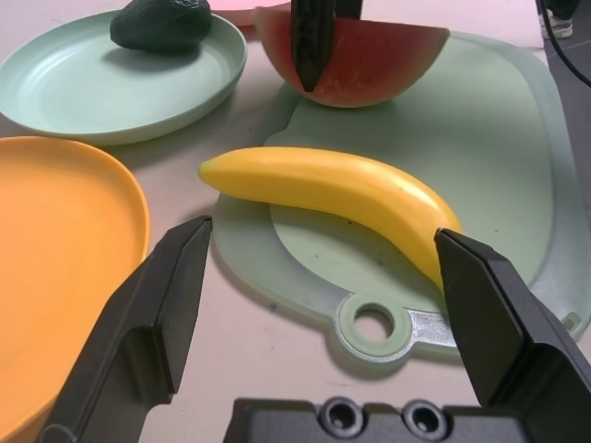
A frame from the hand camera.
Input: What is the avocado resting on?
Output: A pale green plate
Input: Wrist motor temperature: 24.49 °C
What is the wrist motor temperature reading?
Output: 24.49 °C
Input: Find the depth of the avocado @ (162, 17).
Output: About 33.2 centimetres.
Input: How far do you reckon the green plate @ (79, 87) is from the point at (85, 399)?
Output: I get 33.7 centimetres.
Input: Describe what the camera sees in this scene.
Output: A light-coloured table holds a green cutting board with a yellow banana and a slice of watermelon on it. To the left are a pale green plate with an avocado and part of an orange plate. Dark gripper fingers reach in from the lower edges of the photo.
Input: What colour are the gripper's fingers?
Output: Dark grey or black
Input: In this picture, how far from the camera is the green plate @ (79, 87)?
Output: Roughly 33.1 centimetres.
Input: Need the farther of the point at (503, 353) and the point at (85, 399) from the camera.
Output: The point at (503, 353) is further away.
